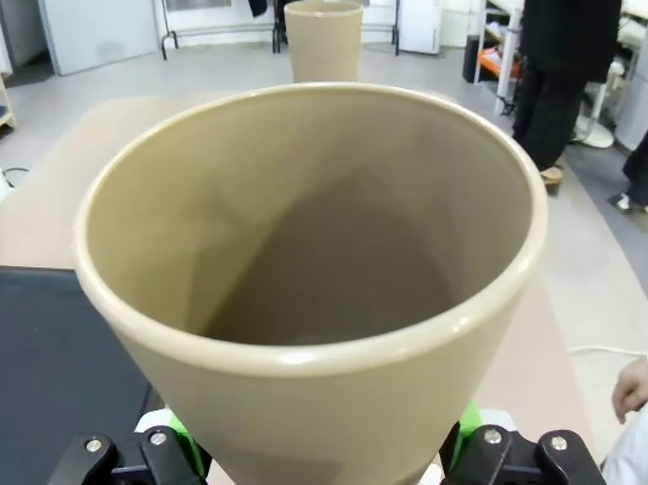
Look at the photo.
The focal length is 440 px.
Which lies at a shorter distance from the camera: point (643, 49) or point (232, 433)? Answer in a sentence. Point (232, 433) is closer to the camera.
State how much farther from the camera point (274, 49) is than point (543, 174). Answer in a sentence. That's about 150 cm.
What's the distance from my viewpoint to point (137, 75)? Answer in a sentence. It's roughly 319 cm from the lens.
Depth estimate for point (635, 298), please. Tell me briefly. 140 cm from the camera.
